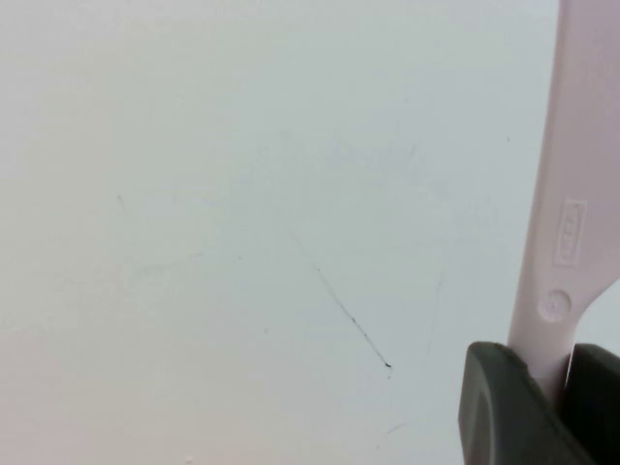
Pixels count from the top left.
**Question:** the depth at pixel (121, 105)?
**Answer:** About 25 centimeters.

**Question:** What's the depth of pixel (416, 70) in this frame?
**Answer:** About 30 centimeters.

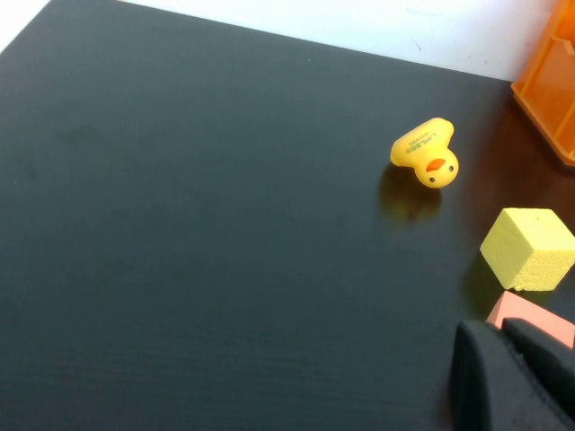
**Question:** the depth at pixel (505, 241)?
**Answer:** About 33 centimeters.

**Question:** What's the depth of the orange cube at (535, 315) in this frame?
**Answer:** About 26 centimeters.

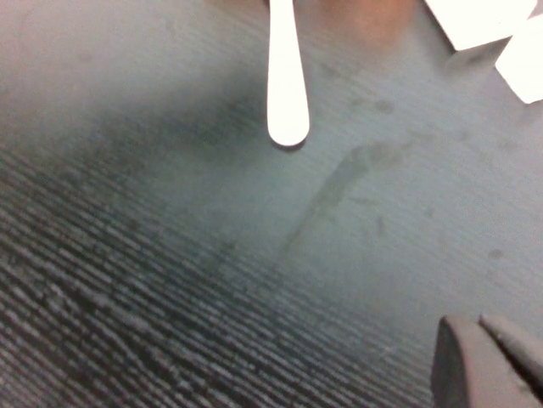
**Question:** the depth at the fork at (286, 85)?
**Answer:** About 30 centimeters.

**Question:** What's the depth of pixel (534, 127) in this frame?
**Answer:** About 30 centimeters.

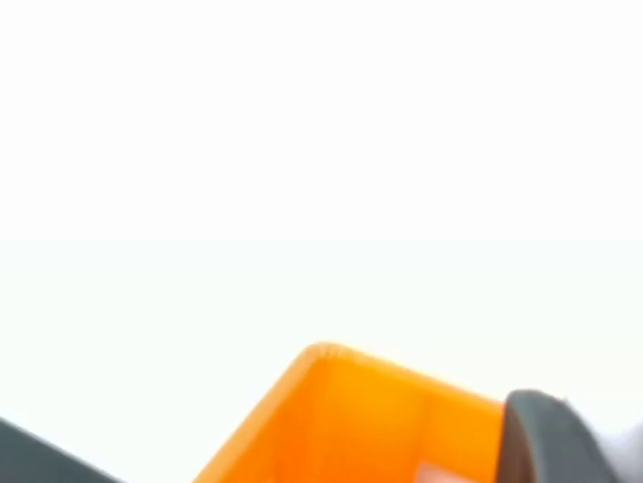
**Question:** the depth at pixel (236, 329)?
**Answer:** About 31 centimeters.

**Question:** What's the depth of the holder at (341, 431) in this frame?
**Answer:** About 26 centimeters.

